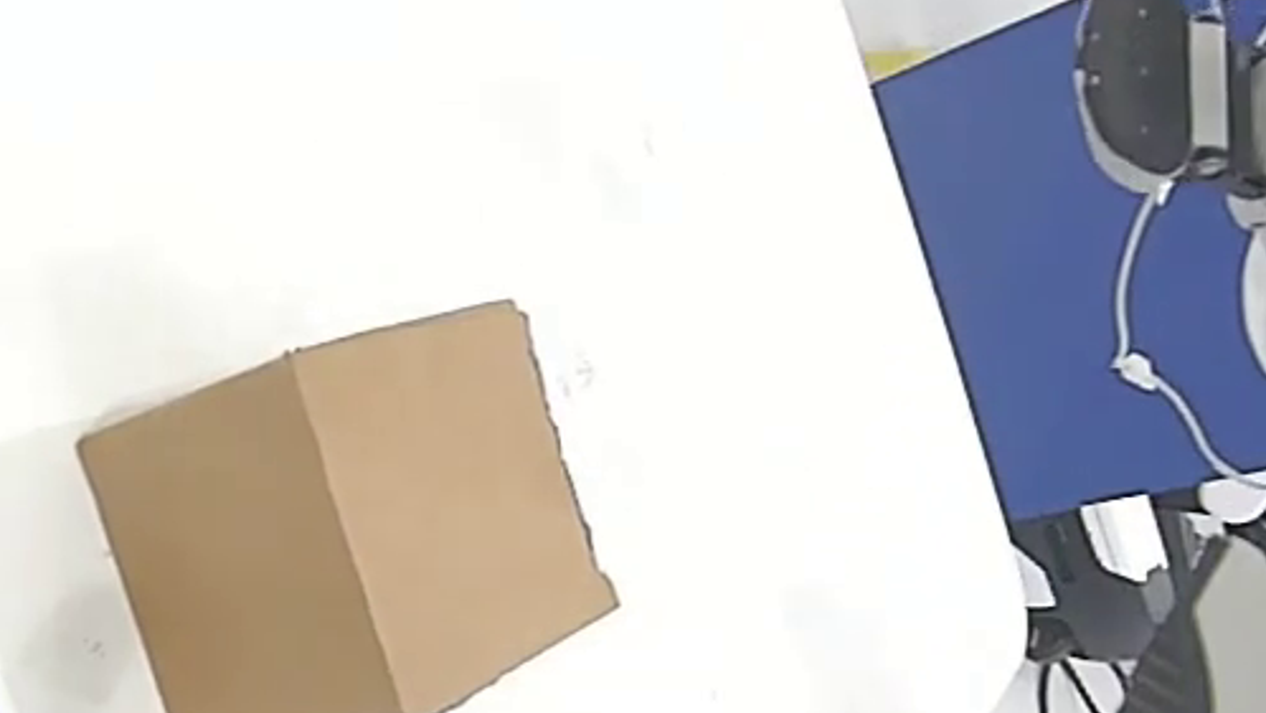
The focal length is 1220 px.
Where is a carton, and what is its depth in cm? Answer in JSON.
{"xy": [353, 554], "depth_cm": 25.6}
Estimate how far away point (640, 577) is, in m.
0.47
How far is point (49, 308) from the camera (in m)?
0.29
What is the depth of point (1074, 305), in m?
1.52
